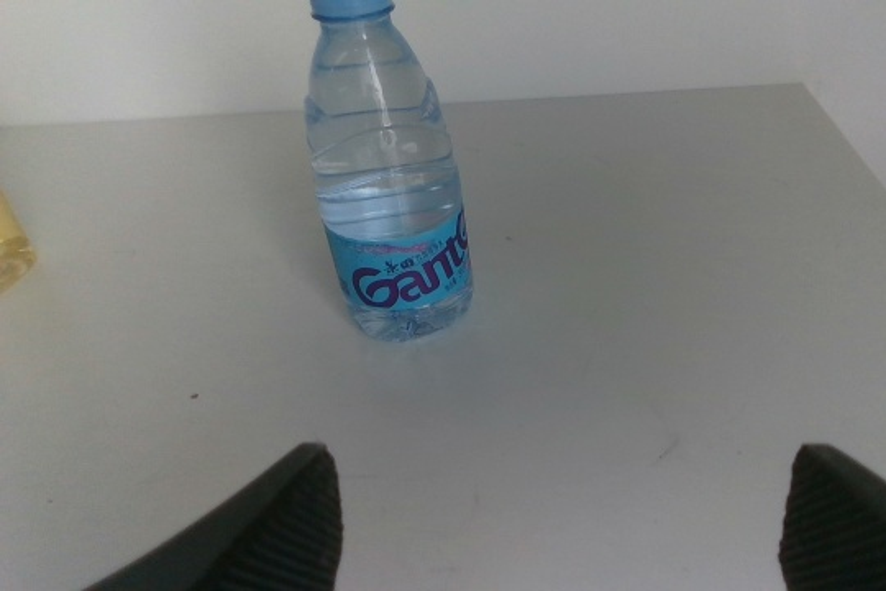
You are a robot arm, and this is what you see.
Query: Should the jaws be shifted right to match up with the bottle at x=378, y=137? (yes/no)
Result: no
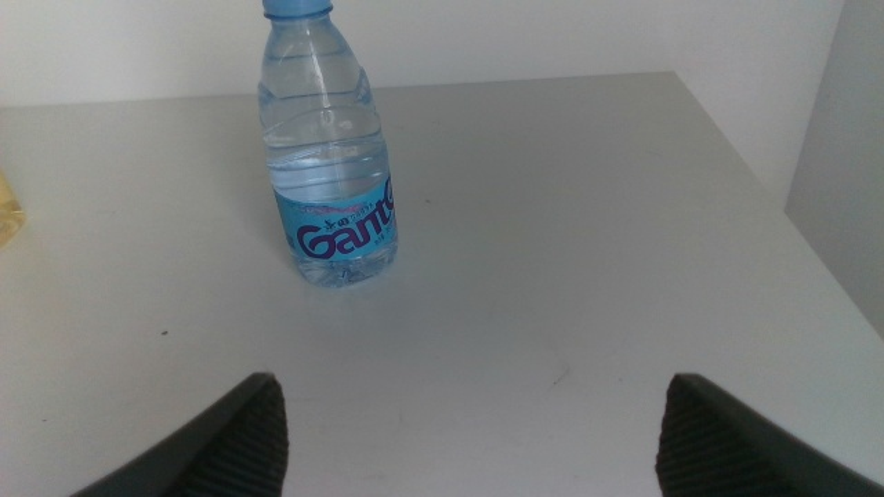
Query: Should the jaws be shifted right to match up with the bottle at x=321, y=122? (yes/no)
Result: no
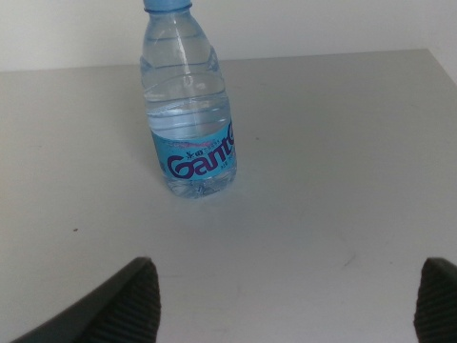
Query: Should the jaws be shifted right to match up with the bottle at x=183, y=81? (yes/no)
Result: no
